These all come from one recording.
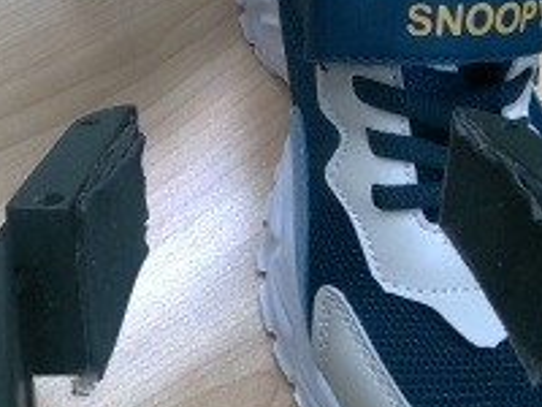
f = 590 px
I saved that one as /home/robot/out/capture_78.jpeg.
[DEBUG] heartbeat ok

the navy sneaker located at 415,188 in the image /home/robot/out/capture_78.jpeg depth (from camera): 5.8 in
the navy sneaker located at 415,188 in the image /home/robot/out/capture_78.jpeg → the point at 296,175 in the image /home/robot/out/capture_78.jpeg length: 1.4 in
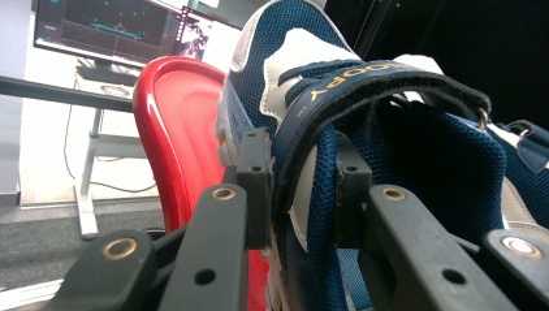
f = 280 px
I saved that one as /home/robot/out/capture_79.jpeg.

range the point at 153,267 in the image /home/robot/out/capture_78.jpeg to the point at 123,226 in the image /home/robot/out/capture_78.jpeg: 4.0 in
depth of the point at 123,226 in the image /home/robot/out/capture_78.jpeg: 3.8 in
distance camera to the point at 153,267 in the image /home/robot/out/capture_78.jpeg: 7.6 in
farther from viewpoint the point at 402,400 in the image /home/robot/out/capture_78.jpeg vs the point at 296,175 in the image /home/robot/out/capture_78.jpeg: the point at 296,175 in the image /home/robot/out/capture_78.jpeg
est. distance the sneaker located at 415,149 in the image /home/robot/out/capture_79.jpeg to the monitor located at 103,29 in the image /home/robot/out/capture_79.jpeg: 61.7 in
